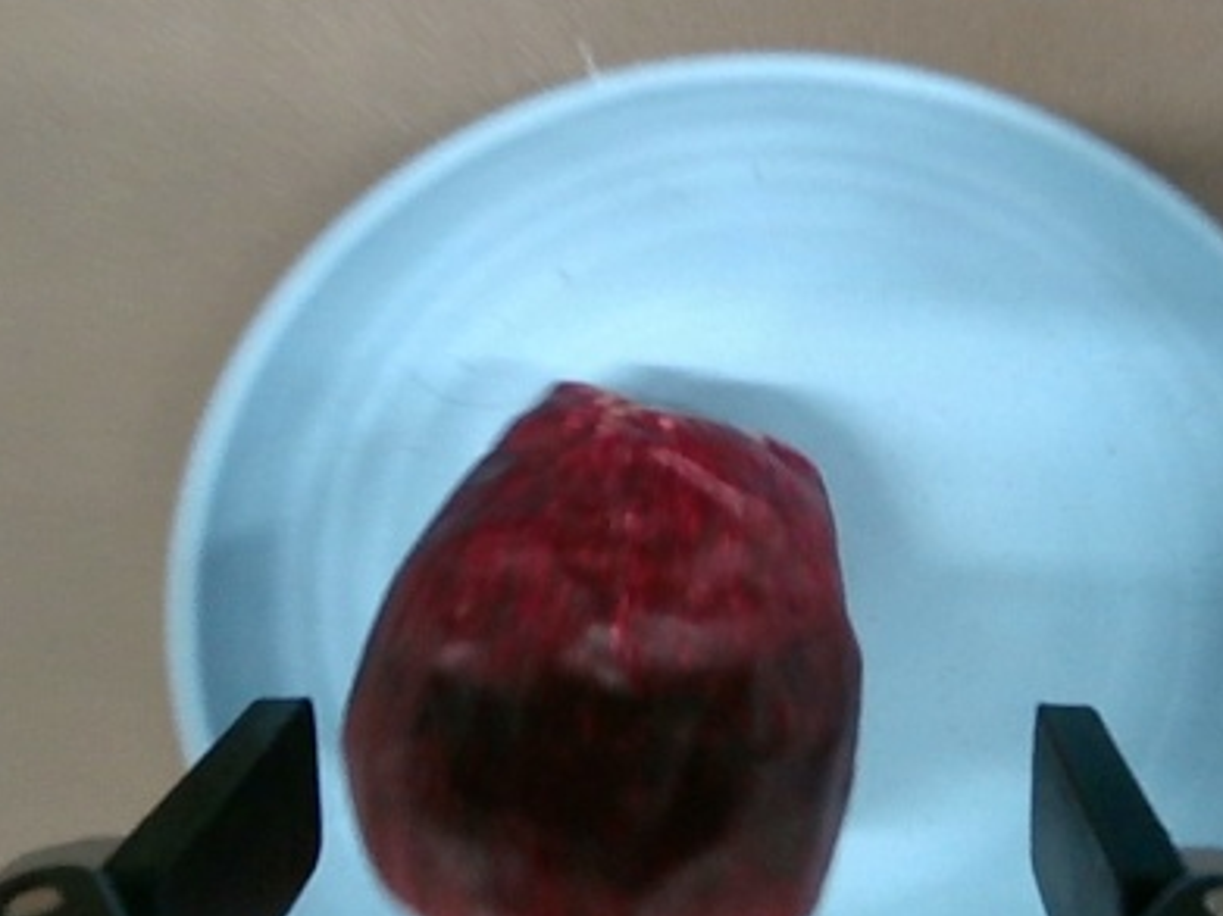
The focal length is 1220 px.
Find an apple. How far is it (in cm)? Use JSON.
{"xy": [614, 723], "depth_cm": 13.4}
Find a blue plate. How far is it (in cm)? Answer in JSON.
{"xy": [1152, 398], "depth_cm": 20.0}
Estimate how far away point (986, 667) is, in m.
0.21
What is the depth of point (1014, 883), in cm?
21.3
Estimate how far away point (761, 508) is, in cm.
15.7
